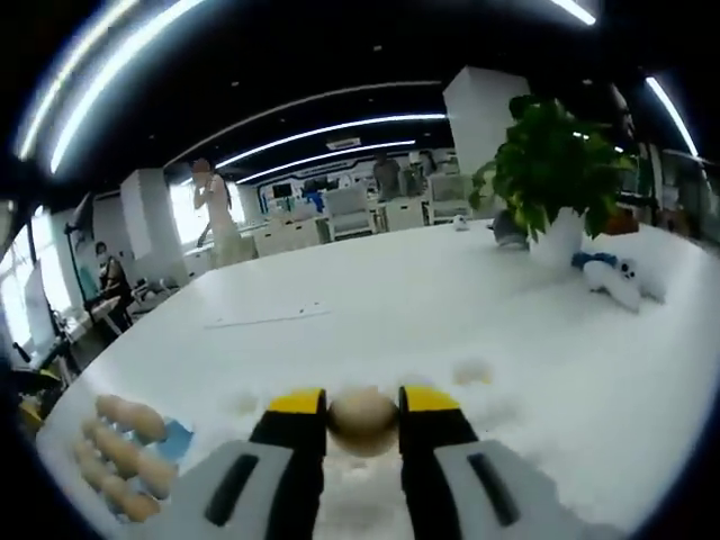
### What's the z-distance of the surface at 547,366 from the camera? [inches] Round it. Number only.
7

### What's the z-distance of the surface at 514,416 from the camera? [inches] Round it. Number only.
6

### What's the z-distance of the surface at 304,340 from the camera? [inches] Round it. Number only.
13

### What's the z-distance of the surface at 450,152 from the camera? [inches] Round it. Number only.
206

